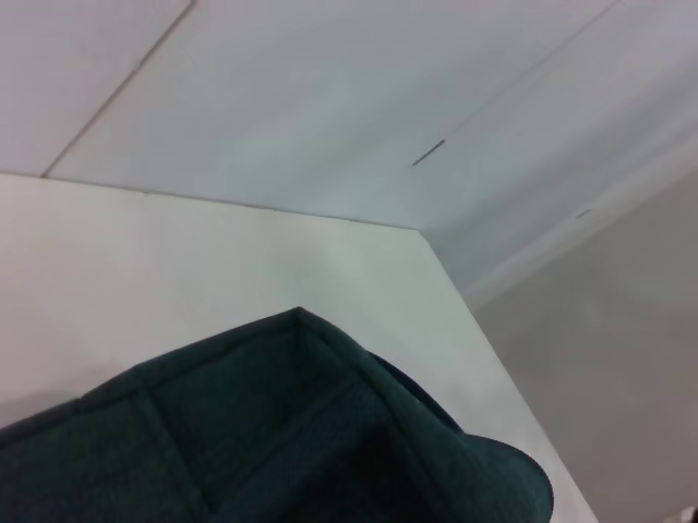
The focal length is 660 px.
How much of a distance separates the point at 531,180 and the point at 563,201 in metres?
0.220

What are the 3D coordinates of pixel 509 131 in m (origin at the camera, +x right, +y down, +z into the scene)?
(0.191, -0.152, 0.760)

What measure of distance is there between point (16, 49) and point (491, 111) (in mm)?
472

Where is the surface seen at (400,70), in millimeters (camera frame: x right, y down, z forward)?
(47, -157, 538)

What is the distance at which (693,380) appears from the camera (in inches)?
58.71

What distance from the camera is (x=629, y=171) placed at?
3.908ft

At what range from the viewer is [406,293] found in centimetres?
78.7

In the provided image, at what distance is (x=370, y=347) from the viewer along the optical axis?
65.7 cm

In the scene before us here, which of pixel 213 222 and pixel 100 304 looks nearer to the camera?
pixel 100 304

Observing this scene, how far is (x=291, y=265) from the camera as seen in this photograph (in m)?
0.628

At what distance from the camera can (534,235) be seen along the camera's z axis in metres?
1.286

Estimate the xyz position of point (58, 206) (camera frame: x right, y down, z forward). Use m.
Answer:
(-0.189, -0.039, 0.446)

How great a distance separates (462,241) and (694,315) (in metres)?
0.711

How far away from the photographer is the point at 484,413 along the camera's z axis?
2.542 ft

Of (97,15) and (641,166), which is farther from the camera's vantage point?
(641,166)

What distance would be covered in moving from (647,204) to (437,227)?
766 mm

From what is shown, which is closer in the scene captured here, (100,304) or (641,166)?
(100,304)

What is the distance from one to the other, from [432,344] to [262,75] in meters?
0.412

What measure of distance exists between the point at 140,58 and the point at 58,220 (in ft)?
0.402

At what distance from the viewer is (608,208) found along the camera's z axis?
4.520 feet

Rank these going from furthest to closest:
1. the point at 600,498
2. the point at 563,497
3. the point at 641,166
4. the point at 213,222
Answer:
the point at 600,498, the point at 641,166, the point at 563,497, the point at 213,222

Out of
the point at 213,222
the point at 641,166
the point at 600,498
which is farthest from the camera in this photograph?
the point at 600,498

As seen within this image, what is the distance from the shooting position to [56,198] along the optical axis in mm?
448
